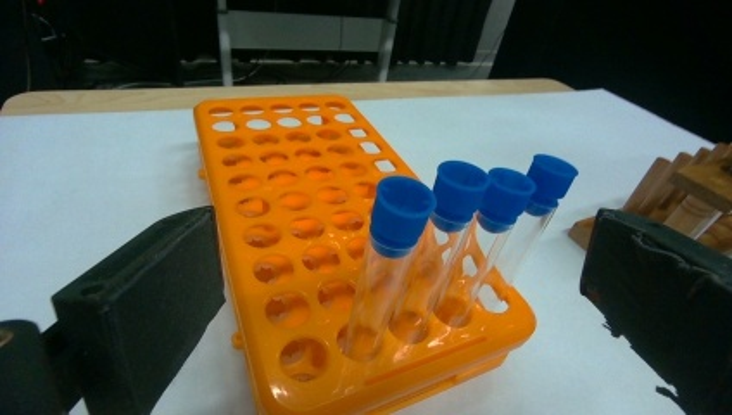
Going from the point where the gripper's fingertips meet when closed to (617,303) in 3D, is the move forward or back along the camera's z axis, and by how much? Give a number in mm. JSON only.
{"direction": "back", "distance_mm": 37}

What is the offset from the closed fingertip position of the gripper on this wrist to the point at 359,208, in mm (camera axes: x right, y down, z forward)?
(-13, -7, 98)

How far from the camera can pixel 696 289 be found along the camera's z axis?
6.1 centimetres

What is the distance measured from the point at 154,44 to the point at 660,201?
5.541 feet

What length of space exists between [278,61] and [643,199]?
7.080ft

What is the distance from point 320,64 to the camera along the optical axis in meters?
2.23

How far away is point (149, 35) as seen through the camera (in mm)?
1437

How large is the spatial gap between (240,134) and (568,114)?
456 mm

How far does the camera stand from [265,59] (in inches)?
82.07

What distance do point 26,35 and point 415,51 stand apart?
193.4cm

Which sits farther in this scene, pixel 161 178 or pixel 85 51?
pixel 85 51

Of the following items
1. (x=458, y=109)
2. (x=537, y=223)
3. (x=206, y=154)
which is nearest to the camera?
(x=537, y=223)

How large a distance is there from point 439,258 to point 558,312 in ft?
0.51

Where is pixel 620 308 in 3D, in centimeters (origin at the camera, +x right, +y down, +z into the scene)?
(5.2, 2.0, 7.6)

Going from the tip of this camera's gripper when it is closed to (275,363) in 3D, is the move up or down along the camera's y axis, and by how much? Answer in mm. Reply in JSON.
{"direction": "down", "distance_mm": 49}

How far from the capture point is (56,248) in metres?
0.22

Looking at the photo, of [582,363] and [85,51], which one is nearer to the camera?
[582,363]

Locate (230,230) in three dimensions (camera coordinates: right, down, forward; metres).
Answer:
(-0.066, 0.011, 0.182)

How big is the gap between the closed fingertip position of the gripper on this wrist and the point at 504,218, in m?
0.04

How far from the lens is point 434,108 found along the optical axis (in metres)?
0.46

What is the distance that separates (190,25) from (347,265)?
210.3 centimetres

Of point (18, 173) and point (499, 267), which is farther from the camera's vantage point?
point (18, 173)

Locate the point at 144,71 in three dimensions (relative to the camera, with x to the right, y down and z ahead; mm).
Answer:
(-944, -578, 1581)

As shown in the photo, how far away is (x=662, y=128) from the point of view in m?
0.53

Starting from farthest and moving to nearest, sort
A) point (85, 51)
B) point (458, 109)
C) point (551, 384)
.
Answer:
point (85, 51) → point (458, 109) → point (551, 384)

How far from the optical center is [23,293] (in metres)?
0.19

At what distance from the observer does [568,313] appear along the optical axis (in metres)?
0.24
